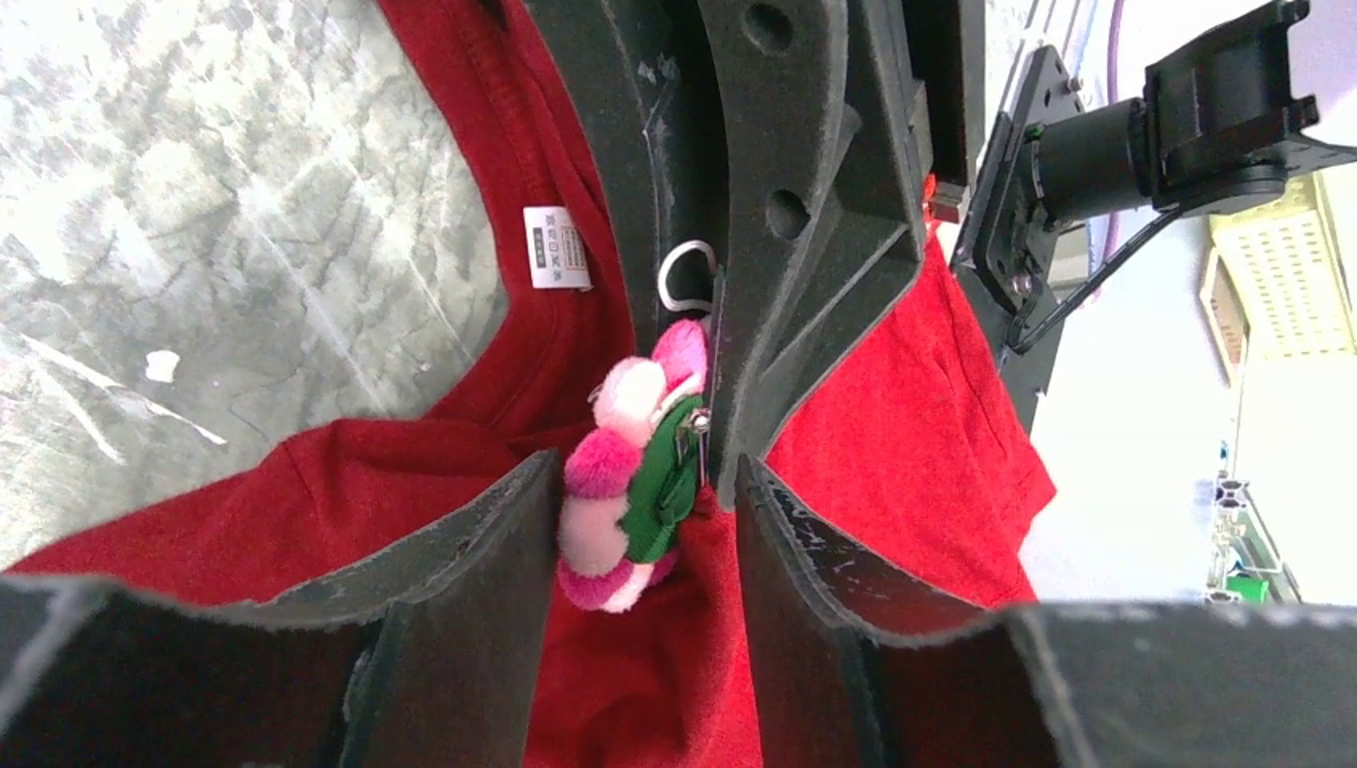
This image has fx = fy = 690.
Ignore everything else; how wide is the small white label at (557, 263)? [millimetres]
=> 16 millimetres.
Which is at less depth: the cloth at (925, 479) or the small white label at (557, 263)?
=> The small white label.
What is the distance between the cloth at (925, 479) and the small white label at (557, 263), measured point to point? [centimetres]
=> 22 centimetres.
